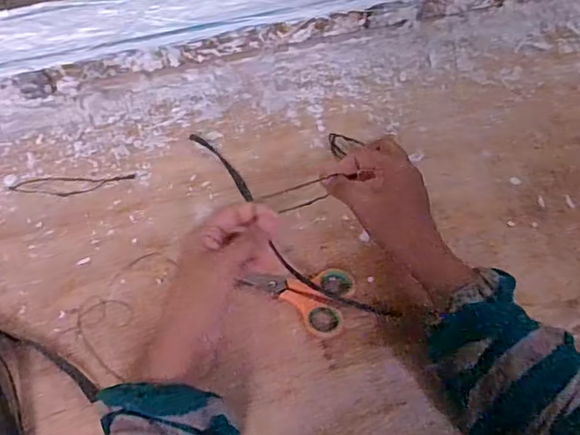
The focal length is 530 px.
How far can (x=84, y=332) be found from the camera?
46.9 cm

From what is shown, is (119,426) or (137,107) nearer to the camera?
(119,426)

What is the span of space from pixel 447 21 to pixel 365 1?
0.13 m

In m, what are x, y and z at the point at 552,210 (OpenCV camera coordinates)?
(0.265, -0.006, 0.531)

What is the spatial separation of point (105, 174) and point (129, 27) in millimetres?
171

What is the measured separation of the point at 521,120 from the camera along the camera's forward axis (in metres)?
0.59

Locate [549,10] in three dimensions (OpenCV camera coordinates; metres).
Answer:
(0.336, -0.265, 0.696)

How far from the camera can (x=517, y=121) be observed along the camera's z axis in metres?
0.59

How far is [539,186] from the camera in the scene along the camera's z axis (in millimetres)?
547

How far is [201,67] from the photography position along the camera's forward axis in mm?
642

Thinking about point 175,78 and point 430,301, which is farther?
point 175,78

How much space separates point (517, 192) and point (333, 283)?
0.22 m

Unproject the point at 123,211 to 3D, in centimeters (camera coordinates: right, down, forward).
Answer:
(-16.7, -0.5, 53.4)

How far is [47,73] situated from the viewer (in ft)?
1.98

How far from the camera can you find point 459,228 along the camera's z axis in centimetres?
51.7

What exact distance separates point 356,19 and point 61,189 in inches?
15.57

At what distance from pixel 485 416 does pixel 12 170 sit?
1.700 feet

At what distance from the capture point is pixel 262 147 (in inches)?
22.73

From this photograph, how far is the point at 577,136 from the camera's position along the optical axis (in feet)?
1.91

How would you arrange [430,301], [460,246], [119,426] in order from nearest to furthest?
[119,426] < [430,301] < [460,246]

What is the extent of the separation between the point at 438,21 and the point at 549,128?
20.1 cm

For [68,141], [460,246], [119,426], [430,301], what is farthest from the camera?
[68,141]

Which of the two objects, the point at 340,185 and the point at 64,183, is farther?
the point at 64,183
